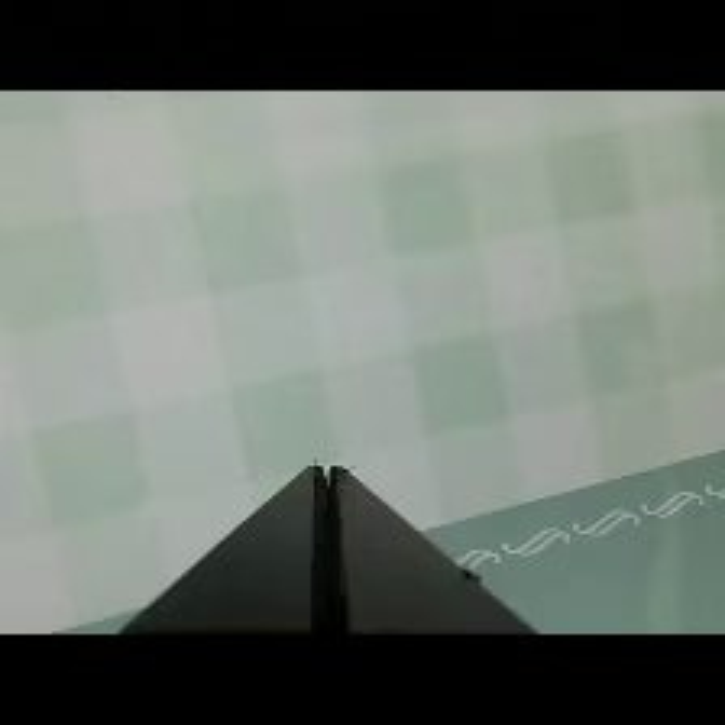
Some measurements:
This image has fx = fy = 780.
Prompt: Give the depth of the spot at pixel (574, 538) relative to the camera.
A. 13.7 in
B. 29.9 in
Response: A. 13.7 in

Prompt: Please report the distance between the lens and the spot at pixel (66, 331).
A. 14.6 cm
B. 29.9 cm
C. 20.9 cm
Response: B. 29.9 cm

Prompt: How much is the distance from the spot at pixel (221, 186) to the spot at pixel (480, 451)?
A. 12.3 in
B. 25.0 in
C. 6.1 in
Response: C. 6.1 in

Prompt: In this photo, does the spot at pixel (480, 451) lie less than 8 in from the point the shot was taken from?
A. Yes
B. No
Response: B. No

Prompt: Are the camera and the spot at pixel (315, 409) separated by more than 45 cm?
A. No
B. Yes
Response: A. No

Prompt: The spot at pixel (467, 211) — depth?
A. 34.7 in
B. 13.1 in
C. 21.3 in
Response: B. 13.1 in

